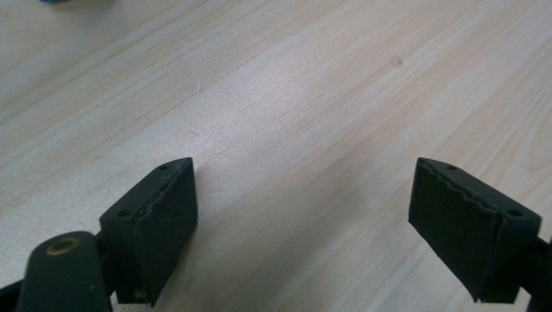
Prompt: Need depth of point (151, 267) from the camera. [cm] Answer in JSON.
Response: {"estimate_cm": 6.5}

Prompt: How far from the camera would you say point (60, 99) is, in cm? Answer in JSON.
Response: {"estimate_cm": 10.3}

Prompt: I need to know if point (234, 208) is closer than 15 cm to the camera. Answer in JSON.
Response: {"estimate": true}

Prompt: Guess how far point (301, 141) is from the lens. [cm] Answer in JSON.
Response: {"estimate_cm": 11.7}

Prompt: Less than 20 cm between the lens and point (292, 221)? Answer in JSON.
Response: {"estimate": true}

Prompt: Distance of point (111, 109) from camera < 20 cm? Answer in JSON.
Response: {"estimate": true}

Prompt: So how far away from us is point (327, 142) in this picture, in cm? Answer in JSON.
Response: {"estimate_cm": 11.9}

